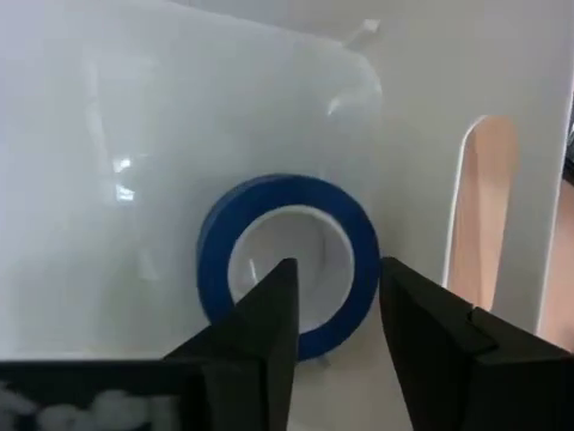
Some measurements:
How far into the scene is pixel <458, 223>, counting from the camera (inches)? Approximately 6.7 inches
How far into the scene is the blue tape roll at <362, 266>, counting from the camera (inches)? Approximately 5.0 inches
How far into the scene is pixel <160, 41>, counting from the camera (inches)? Approximately 5.3 inches
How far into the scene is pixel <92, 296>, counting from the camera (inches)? Approximately 5.5 inches
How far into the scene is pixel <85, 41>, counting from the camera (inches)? Approximately 5.2 inches
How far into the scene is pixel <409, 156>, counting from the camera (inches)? Approximately 5.4 inches
